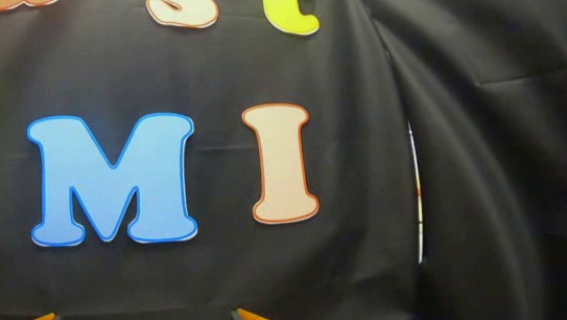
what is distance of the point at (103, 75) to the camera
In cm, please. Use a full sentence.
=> The z-distance from the camera to the point at (103, 75) is 62.0 cm.
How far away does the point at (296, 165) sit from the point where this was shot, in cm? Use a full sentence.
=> From where the picture was taken, the point at (296, 165) is about 81.5 cm away.
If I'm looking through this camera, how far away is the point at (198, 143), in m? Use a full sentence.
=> Looking through the camera, the point at (198, 143) is about 0.703 m away.
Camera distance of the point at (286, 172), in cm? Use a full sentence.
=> Looking through the camera, the point at (286, 172) is about 80.0 cm away.
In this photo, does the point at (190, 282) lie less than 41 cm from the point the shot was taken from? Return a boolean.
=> false
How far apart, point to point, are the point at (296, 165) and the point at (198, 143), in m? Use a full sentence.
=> A string stretched from the point at (296, 165) to the point at (198, 143) would measure 0.246 m.
